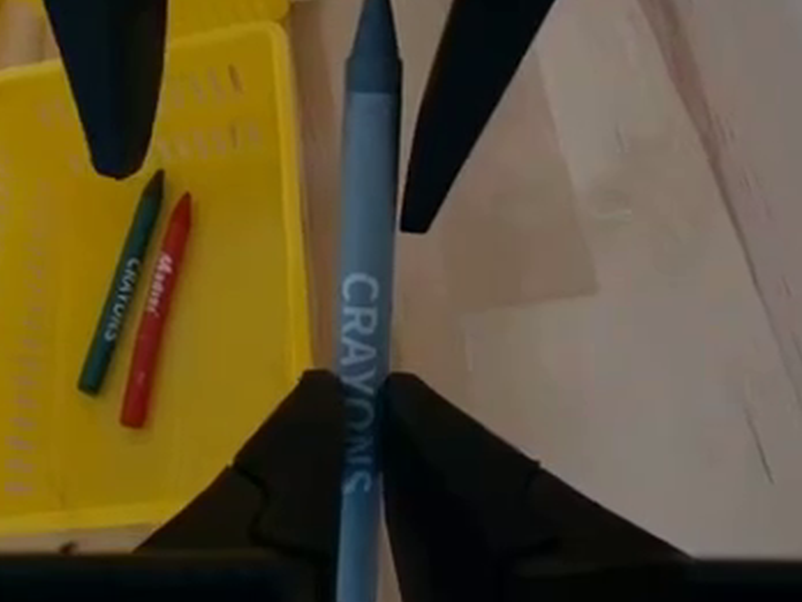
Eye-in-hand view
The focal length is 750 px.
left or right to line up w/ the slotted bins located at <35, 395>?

My answer: left.

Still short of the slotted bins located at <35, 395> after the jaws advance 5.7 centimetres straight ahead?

Yes.

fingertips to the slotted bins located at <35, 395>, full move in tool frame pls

You'd move 101 millimetres left, 65 millimetres down and 127 millimetres forward.

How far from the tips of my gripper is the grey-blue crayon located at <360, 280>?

That's about 21 millimetres.

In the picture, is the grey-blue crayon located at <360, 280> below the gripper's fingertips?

No.

